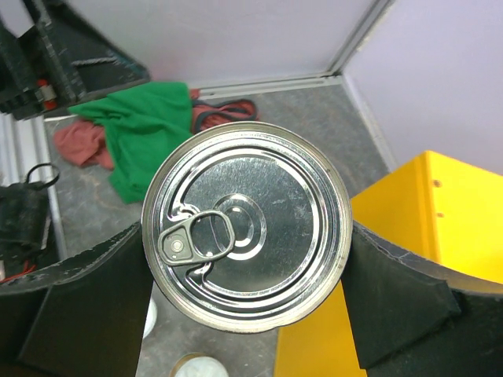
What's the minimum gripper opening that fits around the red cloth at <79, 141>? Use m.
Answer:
0.075 m
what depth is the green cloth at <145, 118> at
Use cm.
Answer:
53.9 cm
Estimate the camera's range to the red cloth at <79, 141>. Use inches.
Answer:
20.7 in
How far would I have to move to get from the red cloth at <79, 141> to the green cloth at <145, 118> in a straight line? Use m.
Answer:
0.119 m
